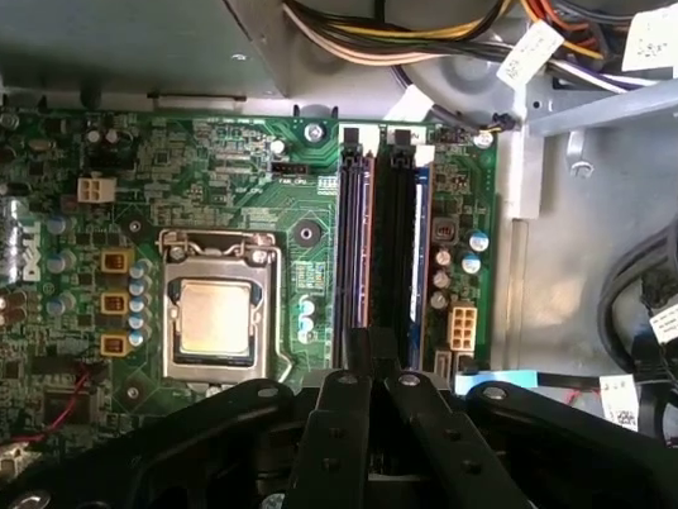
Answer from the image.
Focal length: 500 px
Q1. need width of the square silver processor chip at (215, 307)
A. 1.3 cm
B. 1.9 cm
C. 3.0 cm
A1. C

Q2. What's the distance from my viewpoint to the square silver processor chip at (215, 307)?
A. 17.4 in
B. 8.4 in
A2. B

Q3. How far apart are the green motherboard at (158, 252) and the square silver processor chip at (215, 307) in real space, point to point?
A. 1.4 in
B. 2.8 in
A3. A

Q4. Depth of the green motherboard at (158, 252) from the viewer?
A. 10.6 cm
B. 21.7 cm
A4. B

